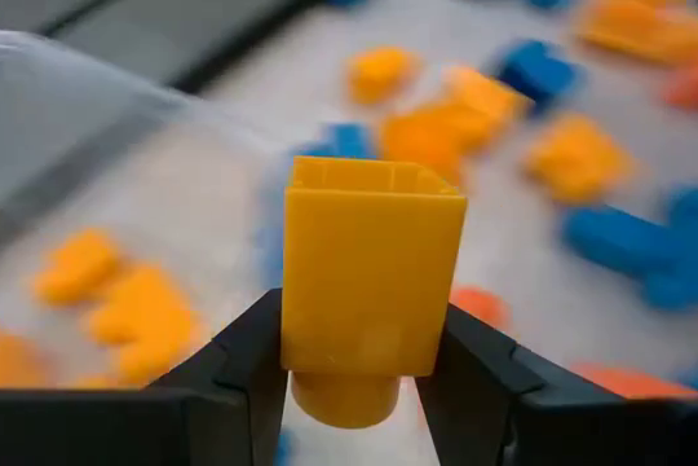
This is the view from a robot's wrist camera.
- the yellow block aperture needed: 31 millimeters
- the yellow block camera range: 77 millimeters
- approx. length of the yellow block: 61 millimeters
